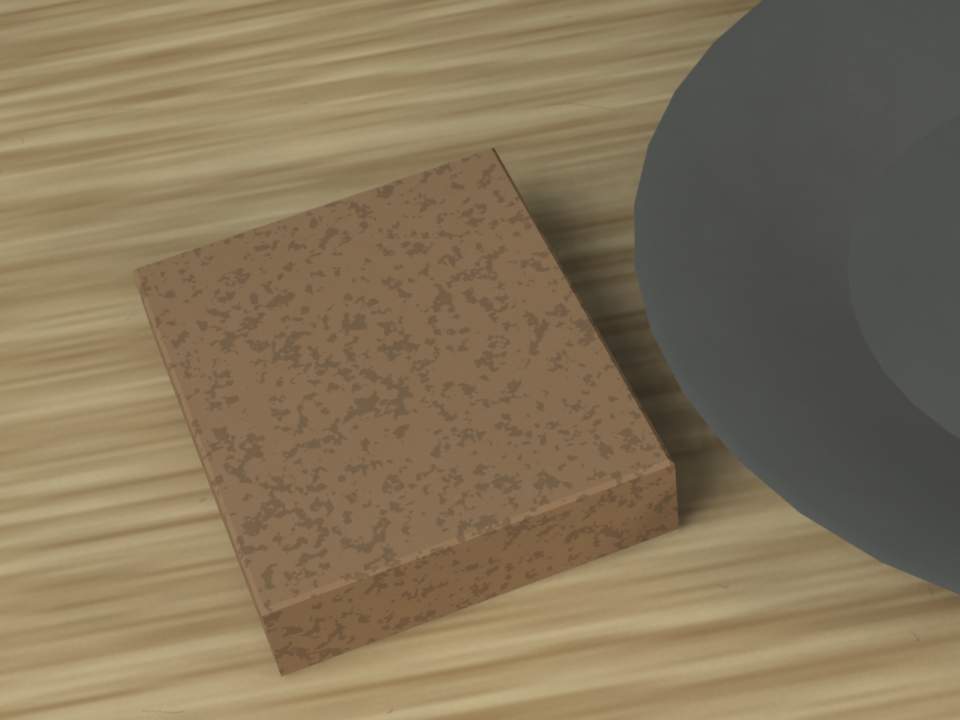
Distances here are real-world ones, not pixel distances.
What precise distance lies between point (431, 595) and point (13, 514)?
8.7 centimetres

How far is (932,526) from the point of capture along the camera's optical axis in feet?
1.209

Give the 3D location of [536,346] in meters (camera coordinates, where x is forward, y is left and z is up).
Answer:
(0.398, -0.010, 0.002)

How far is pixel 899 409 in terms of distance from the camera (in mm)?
398

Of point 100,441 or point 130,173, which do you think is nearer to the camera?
point 100,441

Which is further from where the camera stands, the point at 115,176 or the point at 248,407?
the point at 115,176

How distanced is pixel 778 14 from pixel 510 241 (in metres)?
0.083

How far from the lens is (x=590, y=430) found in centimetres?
38.4

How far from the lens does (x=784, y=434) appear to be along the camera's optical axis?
384 mm

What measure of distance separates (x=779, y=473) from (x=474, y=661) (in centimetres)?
6.2

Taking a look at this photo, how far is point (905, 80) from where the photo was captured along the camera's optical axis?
45.1cm

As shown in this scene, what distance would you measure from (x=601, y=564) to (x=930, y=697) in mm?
63

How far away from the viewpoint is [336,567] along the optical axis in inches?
14.56

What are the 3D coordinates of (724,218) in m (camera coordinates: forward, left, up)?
(0.423, -0.048, 0.028)

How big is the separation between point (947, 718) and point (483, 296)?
0.115 metres

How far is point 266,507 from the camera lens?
0.380 metres

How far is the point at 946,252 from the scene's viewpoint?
42.5 centimetres

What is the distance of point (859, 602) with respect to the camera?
0.378 m

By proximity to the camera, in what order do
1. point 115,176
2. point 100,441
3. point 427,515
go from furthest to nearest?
point 115,176 > point 100,441 > point 427,515

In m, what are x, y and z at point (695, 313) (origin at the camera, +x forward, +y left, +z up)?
(0.403, -0.040, 0.009)

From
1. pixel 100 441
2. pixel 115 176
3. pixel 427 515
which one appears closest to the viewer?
pixel 427 515

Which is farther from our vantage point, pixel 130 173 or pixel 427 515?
pixel 130 173

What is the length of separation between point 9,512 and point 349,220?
3.38 inches
